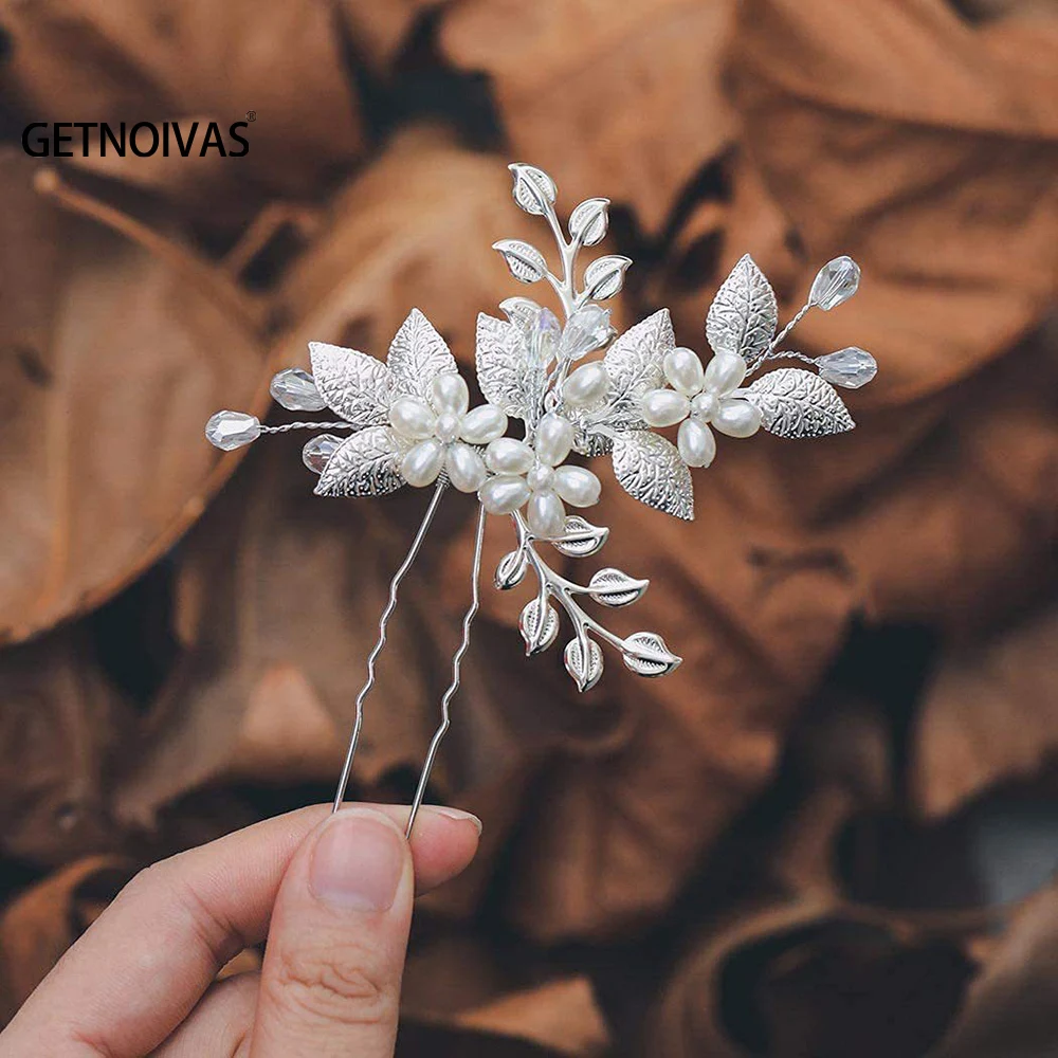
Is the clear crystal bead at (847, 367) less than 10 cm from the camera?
no

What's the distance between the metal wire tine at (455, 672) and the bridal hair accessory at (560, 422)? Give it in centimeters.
approx. 4.6 cm

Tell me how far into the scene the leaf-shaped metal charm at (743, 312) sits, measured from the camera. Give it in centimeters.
approx. 25.3 cm

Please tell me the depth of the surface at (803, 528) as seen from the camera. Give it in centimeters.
approx. 32.5 cm

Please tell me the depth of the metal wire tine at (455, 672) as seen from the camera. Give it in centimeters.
approx. 27.0 cm

